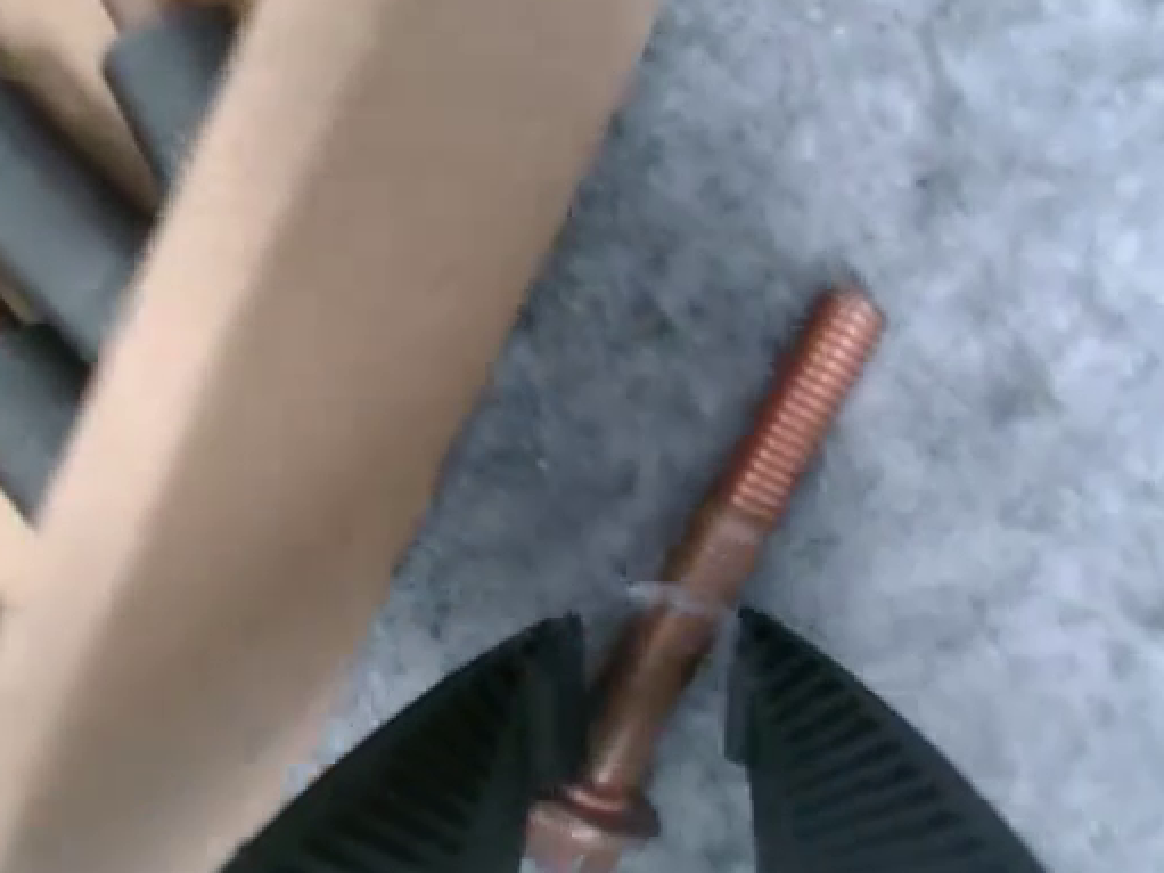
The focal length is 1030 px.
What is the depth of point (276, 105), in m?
0.060
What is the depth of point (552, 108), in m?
0.098
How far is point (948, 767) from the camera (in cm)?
9.7
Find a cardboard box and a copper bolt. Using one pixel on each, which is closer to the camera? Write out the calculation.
Cardboard box: at (304, 450), depth ≈ 8.4 cm
Copper bolt: at (718, 520), depth ≈ 11.9 cm
Depths: 8.4 < 11.9
Answer: cardboard box
